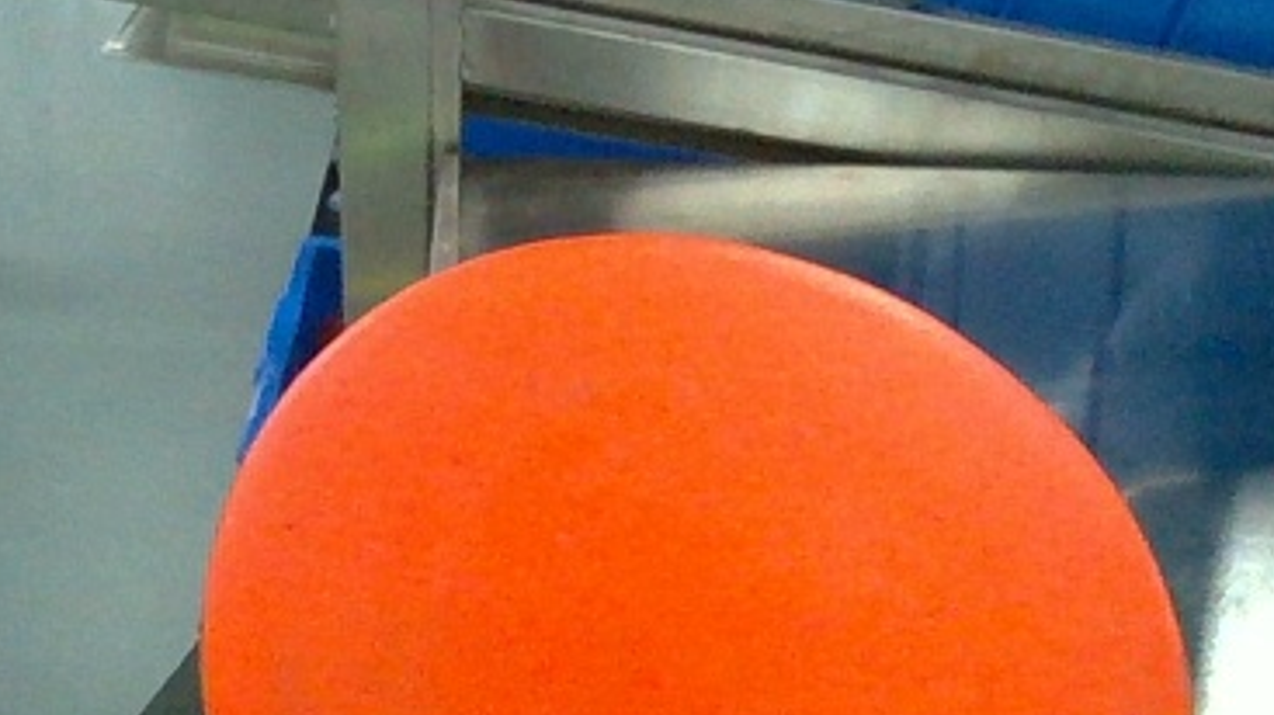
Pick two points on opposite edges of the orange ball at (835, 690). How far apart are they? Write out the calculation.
Actual span ≈ 4.6 cm
Edge pixels: (206, 690), (1188, 690)
Span in the image = 1188 - 206 = 982 px
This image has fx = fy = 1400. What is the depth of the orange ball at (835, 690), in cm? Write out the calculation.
Depth = focal length * actual span / span in the image = 1400 * 4.6 / 982 = 6.6 cm
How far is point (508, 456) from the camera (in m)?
0.066
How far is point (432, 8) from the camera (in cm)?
71.0
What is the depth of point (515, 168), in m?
0.733
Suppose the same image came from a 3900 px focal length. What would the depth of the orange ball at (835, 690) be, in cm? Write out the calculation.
Depth = focal length * actual span / span in the image = 3900 * 4.6 / 982 = 18.3 cm
